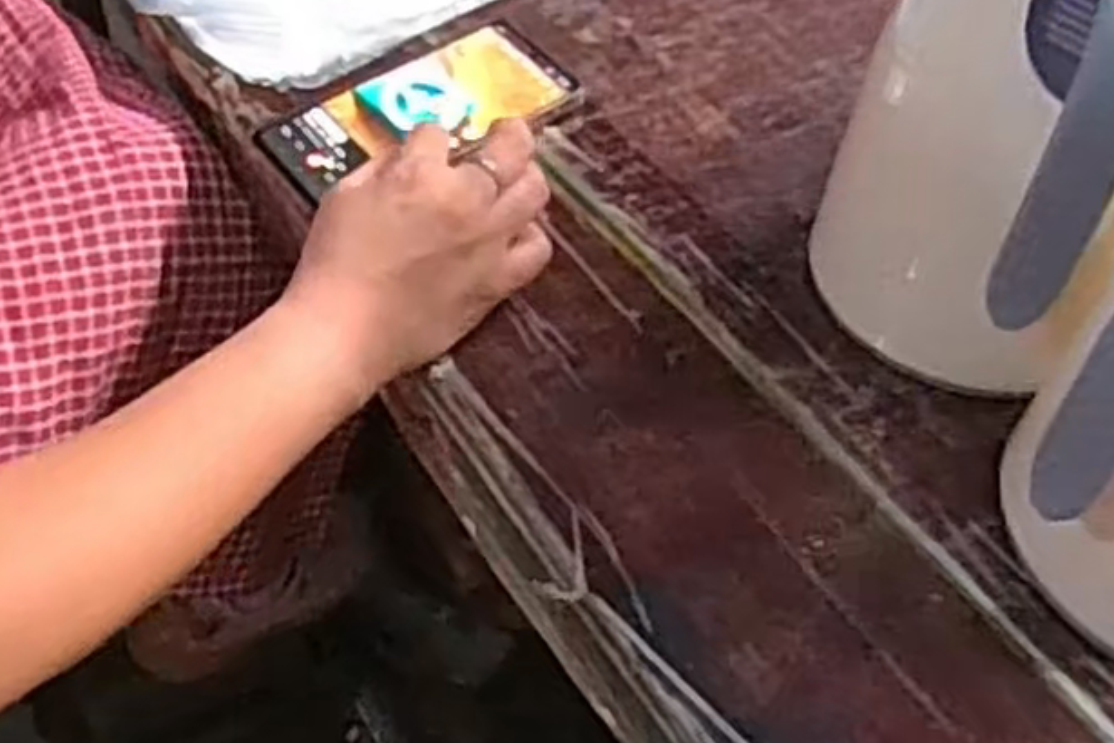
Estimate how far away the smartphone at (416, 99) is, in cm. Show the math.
Opposite edges: (269, 160), (551, 66)
Physical size parallel to the image plane ≈ 15.1 cm
Size in the image = sqrt((551 - 269)^2 + (160 - 66)^2) = 297 px
Focal length ≈ 1330 px
Depth = focal length * physical size / size in the image = 1330 * 15.1 / 297 = 67.6 cm
